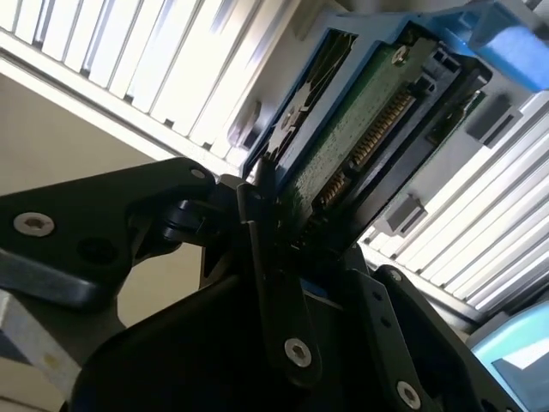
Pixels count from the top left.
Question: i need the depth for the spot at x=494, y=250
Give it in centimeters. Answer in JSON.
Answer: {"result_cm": 37.1}

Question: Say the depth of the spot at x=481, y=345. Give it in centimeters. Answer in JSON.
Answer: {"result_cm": 39.4}

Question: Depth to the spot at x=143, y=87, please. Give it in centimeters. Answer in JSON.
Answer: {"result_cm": 30.7}

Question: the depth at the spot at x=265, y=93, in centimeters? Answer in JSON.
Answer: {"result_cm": 30.2}

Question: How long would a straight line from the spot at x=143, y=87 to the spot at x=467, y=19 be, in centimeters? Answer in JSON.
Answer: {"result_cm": 28.4}

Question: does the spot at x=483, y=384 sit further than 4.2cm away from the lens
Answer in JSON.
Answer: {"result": true}

